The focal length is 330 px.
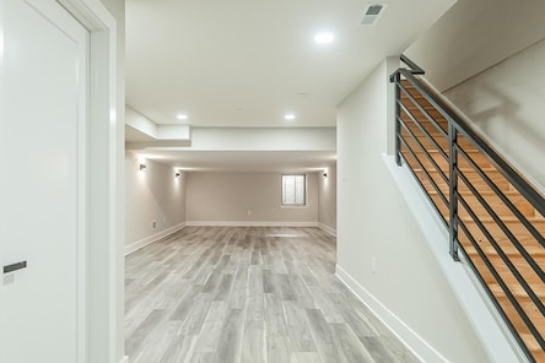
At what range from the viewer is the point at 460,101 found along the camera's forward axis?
3.53m

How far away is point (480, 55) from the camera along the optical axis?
127 inches

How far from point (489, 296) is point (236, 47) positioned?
8.15 feet

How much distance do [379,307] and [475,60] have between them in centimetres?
248

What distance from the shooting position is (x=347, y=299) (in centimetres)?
366

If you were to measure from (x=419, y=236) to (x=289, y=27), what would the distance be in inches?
70.6

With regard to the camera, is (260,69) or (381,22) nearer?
(381,22)

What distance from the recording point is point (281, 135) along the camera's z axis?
643 cm

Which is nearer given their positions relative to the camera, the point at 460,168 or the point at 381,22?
the point at 381,22

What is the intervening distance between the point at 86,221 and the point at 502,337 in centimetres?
215

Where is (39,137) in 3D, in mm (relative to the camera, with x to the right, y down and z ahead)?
(-978, -182, 1337)

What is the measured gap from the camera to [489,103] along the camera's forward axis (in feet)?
10.1

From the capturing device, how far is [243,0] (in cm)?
215

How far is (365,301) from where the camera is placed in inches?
138

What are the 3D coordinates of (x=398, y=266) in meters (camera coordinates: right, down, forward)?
(1.01, 0.70, 2.75)

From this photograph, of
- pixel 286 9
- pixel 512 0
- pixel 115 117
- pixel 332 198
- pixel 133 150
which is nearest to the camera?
pixel 115 117

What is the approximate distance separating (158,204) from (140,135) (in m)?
3.61

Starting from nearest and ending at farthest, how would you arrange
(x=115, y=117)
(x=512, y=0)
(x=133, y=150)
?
(x=115, y=117)
(x=512, y=0)
(x=133, y=150)

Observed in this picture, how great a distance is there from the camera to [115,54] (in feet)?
6.10

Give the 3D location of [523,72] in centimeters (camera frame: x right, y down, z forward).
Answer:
(190, -82, 269)

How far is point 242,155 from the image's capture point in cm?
711

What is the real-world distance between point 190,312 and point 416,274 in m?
2.07
